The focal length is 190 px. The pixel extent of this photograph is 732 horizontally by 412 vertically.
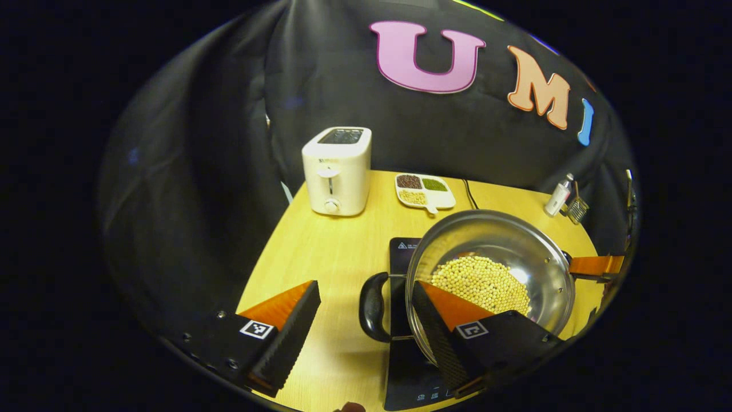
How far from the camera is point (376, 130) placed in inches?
19.16

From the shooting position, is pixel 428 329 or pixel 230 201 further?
pixel 230 201

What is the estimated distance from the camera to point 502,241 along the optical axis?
0.224m

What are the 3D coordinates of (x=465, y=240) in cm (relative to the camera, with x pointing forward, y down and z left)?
(23.0, 5.1, -13.9)

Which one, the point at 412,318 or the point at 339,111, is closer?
the point at 412,318

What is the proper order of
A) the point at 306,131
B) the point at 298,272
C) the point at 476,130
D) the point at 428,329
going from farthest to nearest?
the point at 306,131
the point at 476,130
the point at 298,272
the point at 428,329

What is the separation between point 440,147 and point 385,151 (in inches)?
6.62

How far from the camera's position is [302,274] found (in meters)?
0.256

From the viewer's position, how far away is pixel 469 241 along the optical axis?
0.232 meters

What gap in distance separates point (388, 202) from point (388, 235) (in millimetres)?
108

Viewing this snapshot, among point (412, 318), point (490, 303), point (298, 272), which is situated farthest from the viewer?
point (298, 272)

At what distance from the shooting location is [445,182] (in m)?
0.492

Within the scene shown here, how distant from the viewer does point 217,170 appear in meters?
0.386

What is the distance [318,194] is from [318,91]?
0.373 metres

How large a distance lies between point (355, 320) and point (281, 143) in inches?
24.17

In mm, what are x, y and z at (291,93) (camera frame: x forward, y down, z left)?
(418, -400, 232)

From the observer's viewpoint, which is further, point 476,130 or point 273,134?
point 273,134

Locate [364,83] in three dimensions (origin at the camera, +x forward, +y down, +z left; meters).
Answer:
(0.389, -0.389, 0.008)

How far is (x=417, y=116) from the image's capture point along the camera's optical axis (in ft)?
1.432

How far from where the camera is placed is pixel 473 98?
0.352 meters

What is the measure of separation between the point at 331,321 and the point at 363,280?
87 mm

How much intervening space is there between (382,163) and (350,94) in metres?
0.262

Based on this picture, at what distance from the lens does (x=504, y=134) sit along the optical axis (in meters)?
0.396
